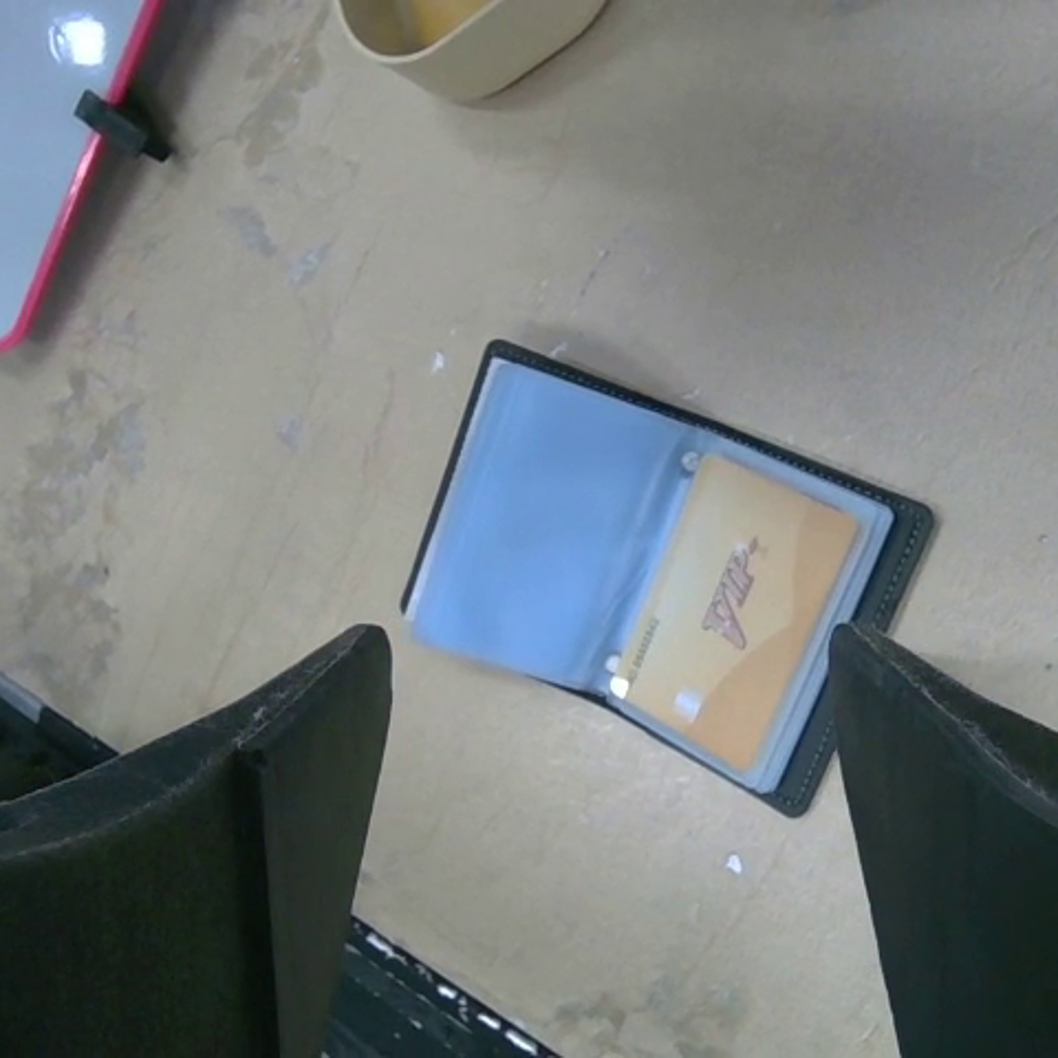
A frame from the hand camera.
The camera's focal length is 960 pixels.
### Width across the gold card @ (752, 563), please. Tell me briefly.
Around 0.053 m across.

### I'm curious how long the gold card @ (752, 563) is. Answer in a sentence.
That's around 0.085 m.

### For the log: distance between the gold card @ (752, 563) and the black card holder @ (889, 583)? Answer in a sentence.
It comes to 0.041 m.

